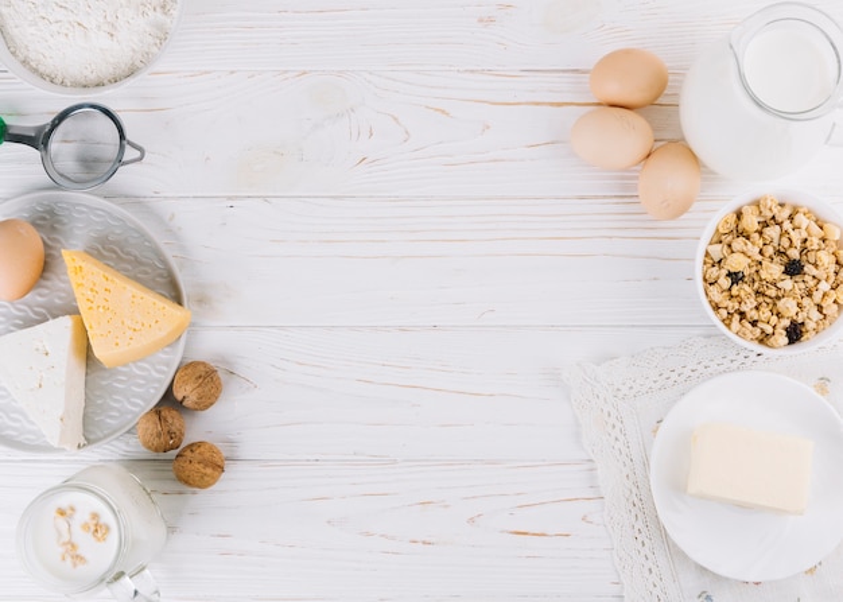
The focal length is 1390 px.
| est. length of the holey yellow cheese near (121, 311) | 0.096m |
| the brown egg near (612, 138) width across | 0.044m |
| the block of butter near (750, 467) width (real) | 0.052m |
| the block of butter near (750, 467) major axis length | 0.084m |
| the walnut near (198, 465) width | 0.032m |
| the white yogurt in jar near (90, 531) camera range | 0.943m |
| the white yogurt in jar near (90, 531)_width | 0.075m |
